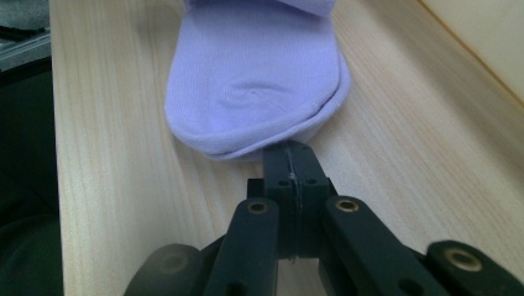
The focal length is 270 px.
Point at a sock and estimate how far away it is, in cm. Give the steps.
Pixel: (252, 74)
Endpoints: (168, 80), (350, 80)
Apparent size = 350 - 168 = 182 px
Actual size ≈ 7.6 cm
Depth = focal length · actual size / apparent size = 270 · 7.6 / 182 = 11.3 cm
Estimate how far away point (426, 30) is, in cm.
14.1
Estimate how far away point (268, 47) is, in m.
0.119
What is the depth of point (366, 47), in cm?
14.0
